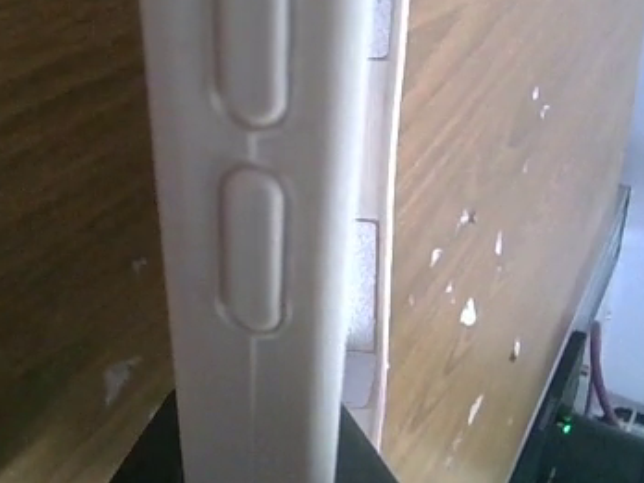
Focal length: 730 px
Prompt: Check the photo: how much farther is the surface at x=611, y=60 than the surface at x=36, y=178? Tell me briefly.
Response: Roughly 0.373 m.

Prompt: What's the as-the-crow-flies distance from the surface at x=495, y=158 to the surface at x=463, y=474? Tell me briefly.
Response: Looks like 0.159 m.

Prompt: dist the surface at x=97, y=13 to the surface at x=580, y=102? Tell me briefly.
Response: Approximately 0.349 m.

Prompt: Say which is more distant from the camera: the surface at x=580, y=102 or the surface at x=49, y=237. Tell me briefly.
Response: The surface at x=580, y=102 is the farther one.

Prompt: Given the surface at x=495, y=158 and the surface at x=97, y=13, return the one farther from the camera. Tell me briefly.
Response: The surface at x=495, y=158 is the more distant one.

